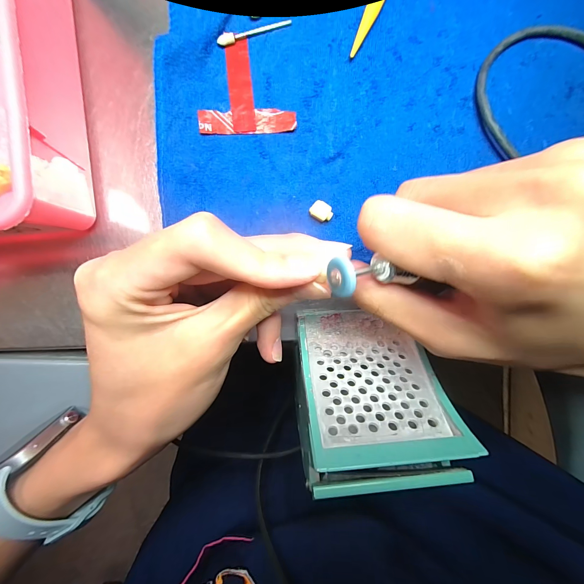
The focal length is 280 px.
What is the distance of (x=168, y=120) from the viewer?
170mm

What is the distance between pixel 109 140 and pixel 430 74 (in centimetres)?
20.4

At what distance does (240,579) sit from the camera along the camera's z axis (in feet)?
0.64

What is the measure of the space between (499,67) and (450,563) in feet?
1.02

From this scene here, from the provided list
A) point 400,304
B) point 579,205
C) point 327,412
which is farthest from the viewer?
point 327,412

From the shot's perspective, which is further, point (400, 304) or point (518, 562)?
point (518, 562)

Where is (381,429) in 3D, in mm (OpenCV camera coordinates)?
(44, 67, 137)

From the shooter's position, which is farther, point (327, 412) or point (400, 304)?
point (327, 412)

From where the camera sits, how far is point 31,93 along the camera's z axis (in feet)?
0.38

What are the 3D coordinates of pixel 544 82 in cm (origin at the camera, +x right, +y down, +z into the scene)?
(16.6, -13.8, 18.6)

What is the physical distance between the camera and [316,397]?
0.15 m

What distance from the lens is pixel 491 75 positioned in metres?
0.18

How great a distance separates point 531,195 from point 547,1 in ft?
0.70

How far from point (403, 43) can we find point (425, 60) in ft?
0.06

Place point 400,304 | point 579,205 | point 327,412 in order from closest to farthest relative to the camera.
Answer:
1. point 579,205
2. point 400,304
3. point 327,412

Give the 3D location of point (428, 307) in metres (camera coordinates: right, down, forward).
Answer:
(0.055, 0.006, 0.113)

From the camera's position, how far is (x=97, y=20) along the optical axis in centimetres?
17.5

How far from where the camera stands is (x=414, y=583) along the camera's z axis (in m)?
0.17

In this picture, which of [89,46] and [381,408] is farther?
[89,46]

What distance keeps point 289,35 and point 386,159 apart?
0.10m

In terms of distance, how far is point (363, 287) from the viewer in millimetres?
115

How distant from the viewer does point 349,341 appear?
17.7 centimetres

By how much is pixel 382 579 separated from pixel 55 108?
320 mm
